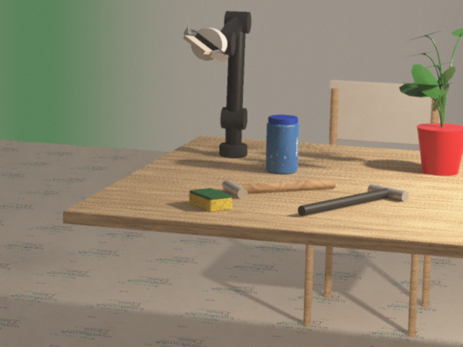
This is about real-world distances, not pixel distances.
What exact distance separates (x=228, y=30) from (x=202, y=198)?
0.654 meters

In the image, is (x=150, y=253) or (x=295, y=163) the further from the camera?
(x=150, y=253)

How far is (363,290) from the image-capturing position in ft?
17.868

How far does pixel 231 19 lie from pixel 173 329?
1.477 metres

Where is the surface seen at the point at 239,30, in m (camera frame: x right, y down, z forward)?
(0.021, -0.397, 3.789)

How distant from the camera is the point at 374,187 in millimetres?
3435

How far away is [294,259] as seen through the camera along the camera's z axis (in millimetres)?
5894

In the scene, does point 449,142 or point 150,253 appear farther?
point 150,253

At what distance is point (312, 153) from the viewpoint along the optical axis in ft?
13.117

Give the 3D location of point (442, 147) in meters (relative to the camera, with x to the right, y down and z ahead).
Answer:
(0.566, -0.071, 3.683)

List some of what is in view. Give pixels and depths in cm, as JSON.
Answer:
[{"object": "jar", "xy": [282, 144], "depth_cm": 366.2}]

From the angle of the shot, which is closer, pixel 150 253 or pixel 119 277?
pixel 119 277

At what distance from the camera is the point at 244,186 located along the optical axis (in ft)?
11.212

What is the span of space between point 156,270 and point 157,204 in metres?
2.412

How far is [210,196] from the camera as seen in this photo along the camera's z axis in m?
3.224

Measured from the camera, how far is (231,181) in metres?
3.454

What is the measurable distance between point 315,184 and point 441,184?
0.358m

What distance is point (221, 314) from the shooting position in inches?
200.14
